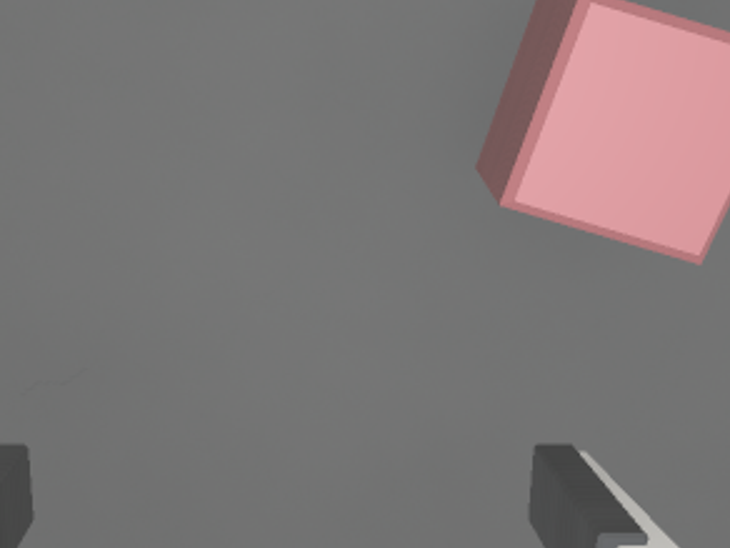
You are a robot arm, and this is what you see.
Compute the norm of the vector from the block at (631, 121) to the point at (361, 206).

49 mm

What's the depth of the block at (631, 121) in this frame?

114 mm

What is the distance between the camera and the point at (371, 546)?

170 mm

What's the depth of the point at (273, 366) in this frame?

157 mm

